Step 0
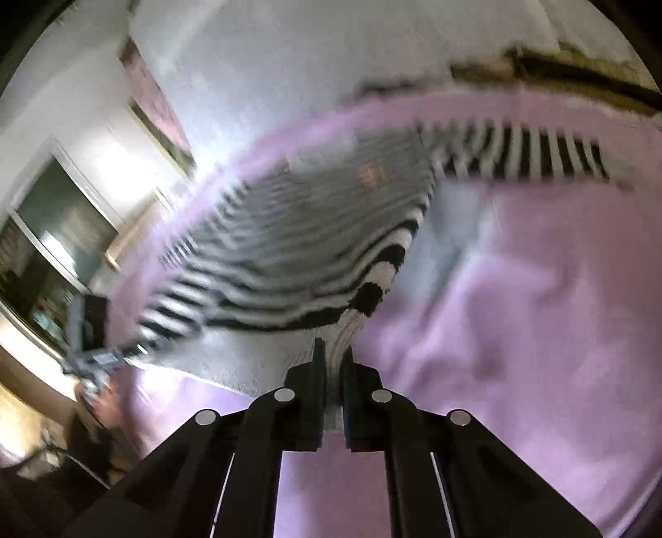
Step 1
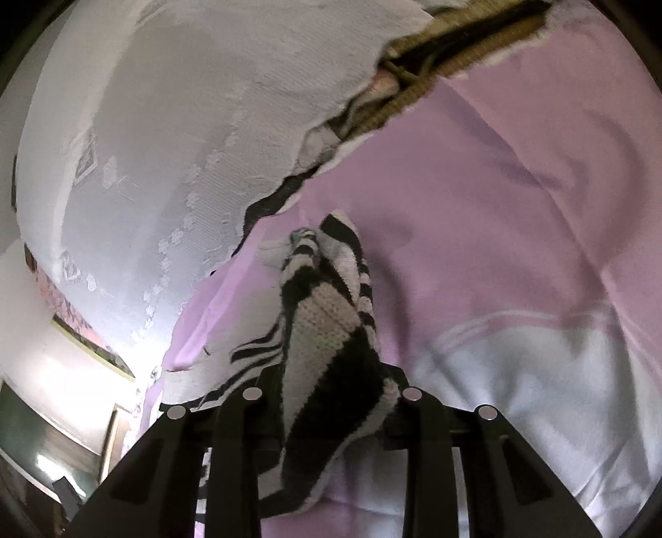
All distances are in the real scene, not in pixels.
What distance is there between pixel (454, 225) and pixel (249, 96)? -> ~42.6 centimeters
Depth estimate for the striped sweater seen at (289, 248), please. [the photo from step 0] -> ~31.7 centimeters
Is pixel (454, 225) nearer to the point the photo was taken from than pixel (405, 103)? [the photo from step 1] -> Yes
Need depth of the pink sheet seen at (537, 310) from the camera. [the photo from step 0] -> ~13.9 centimeters
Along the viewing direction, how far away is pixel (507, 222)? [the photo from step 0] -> ~19.2 centimeters
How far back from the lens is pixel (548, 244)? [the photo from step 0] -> ~15.9 centimeters
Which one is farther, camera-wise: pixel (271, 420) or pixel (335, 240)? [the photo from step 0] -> Pixel (335, 240)
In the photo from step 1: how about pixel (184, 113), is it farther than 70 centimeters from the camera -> No
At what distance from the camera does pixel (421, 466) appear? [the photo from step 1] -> ~4.8 centimeters
